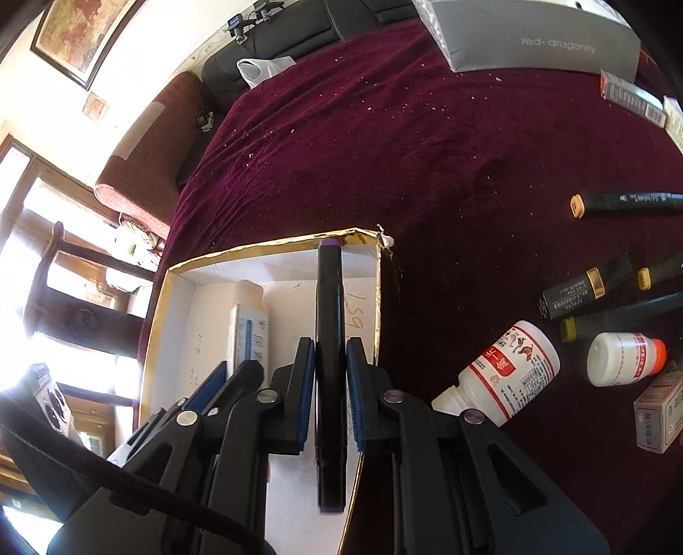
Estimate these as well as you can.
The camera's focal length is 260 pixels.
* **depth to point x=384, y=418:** 7.2 cm
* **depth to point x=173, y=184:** 108.1 cm
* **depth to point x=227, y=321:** 21.8 cm
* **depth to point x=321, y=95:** 28.5 cm
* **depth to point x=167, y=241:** 34.5 cm
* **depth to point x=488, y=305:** 12.5 cm
